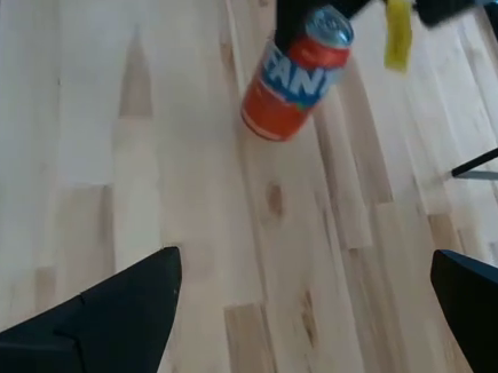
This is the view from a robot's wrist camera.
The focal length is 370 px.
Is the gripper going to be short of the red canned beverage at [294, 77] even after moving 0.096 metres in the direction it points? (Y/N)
Y
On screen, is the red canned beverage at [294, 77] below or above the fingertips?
above
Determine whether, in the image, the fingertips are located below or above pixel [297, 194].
below
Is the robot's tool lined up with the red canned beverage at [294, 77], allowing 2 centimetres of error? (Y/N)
N
